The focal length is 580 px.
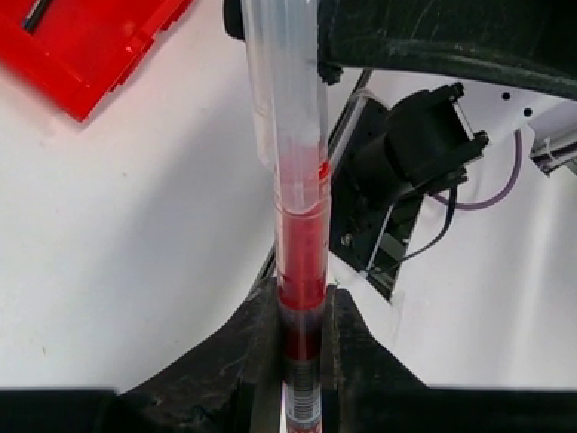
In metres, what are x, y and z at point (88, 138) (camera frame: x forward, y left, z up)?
(0.463, 0.154, 0.060)

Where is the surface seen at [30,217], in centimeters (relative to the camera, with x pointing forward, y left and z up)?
(42.0, 18.0, -0.1)

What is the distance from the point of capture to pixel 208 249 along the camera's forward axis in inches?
19.19

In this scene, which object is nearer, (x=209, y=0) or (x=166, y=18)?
(x=166, y=18)

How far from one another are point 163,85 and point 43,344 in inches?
9.51

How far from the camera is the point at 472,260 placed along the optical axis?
2.214 feet

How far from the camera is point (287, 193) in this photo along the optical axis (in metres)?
0.099

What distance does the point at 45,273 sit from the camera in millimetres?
412

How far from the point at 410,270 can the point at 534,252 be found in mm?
240

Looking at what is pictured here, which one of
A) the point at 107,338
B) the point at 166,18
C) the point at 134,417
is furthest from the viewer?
the point at 166,18

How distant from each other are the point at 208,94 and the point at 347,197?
16.6 cm

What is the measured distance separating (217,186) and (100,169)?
9.9 cm

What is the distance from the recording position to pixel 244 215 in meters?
0.518

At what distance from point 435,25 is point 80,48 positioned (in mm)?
448

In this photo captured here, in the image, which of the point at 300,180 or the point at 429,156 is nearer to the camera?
the point at 300,180

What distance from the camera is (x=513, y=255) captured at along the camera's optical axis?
0.722 metres

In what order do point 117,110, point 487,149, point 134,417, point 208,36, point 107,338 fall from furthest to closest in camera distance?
point 487,149 → point 208,36 → point 117,110 → point 107,338 → point 134,417

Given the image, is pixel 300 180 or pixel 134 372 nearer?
pixel 300 180

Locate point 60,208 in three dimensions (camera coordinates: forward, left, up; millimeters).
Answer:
(433, 165, 6)

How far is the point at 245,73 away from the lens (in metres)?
0.575

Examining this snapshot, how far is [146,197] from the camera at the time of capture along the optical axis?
0.473 meters

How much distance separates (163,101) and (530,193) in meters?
0.527

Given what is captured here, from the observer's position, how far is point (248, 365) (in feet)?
0.299
